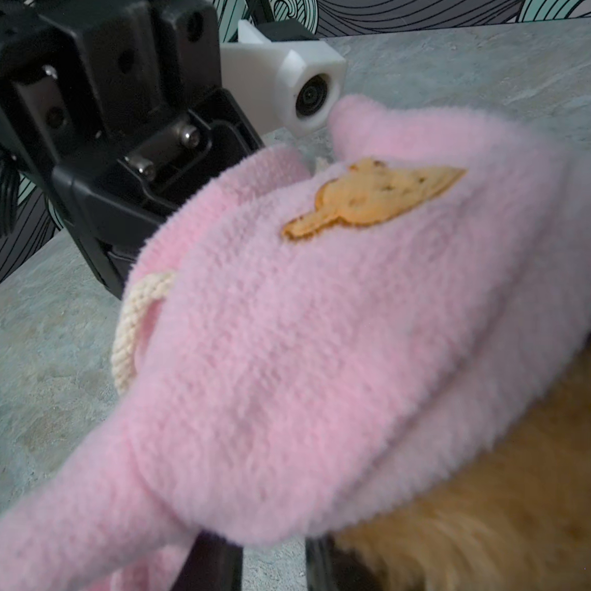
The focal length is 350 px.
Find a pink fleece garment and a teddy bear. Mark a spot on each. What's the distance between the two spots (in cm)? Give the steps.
Pink fleece garment: at (342, 359), depth ~ 5.7 cm
Teddy bear: at (467, 271), depth ~ 5.5 cm
Gap across the image ~ 2.3 cm
Depth gap = 5.7 - 5.5 = 0.2 cm
Total distance = sqrt(gap across the image**2 + depth gap**2) = sqrt(2.3**2 + 0.2**2) = 2.3 cm
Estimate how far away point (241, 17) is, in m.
0.665
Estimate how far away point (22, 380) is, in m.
0.372
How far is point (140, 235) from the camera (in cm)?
10.5
